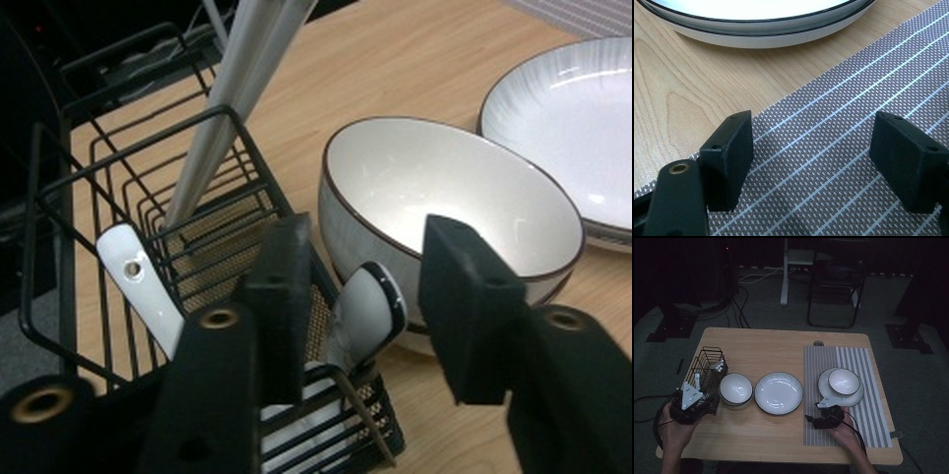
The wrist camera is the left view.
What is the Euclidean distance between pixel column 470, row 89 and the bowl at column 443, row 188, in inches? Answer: Estimated: 7.2 inches.
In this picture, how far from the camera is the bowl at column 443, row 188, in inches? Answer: I'd say 8.9 inches.
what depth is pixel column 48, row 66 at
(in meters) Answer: Its depth is about 1.281 meters.
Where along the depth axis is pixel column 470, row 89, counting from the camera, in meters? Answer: The camera is 0.363 meters from pixel column 470, row 89.
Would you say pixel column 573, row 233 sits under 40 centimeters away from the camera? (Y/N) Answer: Y.
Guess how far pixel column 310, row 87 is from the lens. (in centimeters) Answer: Depth: 42.4 centimeters.
